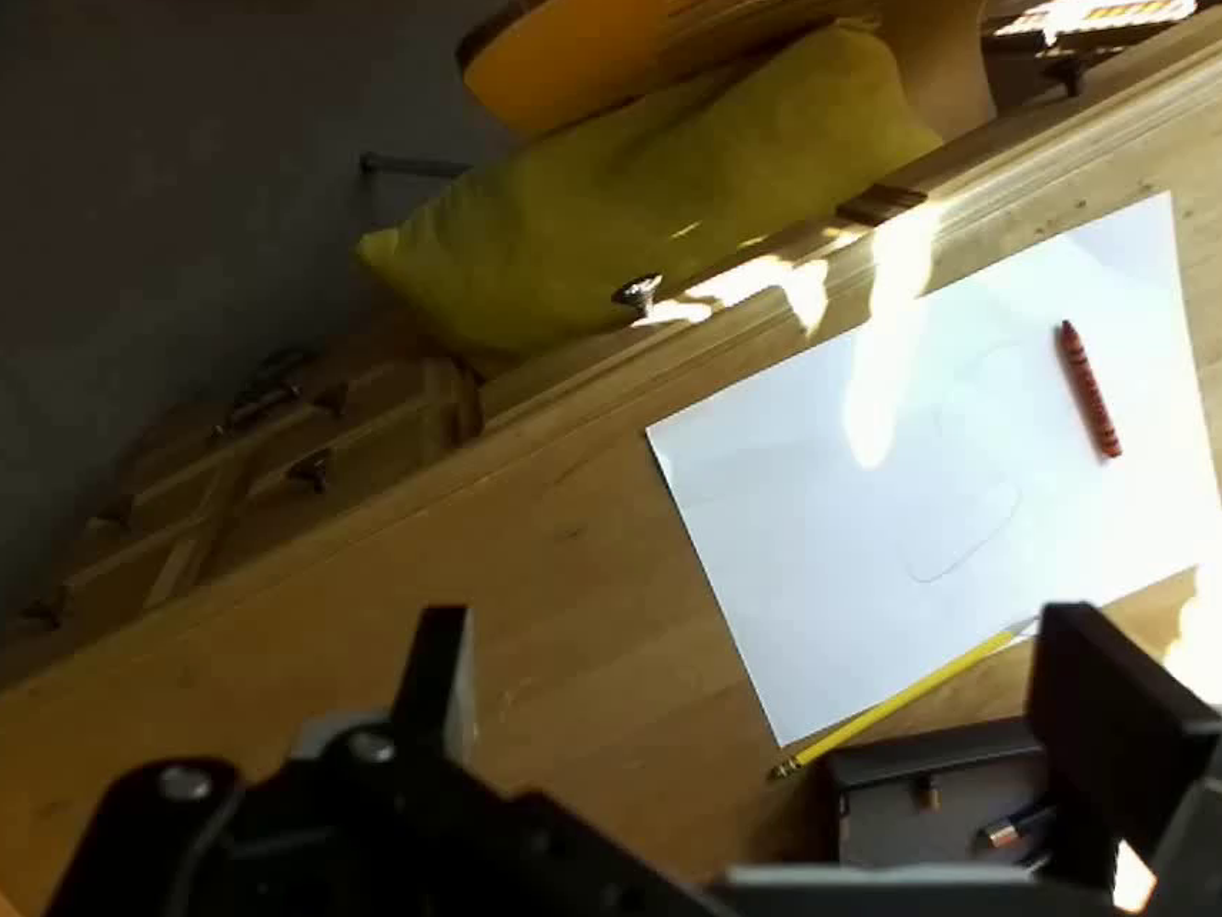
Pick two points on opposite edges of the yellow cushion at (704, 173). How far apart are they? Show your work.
Real size ≈ 37.8 cm
Endpoints: (414, 307), (902, 83)
Apparent size = √((902 − 414)² + (307 − 83)²) = 537 px
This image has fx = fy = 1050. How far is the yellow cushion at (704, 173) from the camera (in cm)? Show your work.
Distance from the camera = focal length × real size ÷ apparent size = 1050 × 37.8 ÷ 537 = 73.9 cm
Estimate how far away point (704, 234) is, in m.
0.723
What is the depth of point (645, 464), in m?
0.539
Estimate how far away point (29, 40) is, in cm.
112.1
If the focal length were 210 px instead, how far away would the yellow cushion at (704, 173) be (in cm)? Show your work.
Distance from the camera = focal length × real size ÷ apparent size = 210 × 37.8 ÷ 537 = 14.8 cm
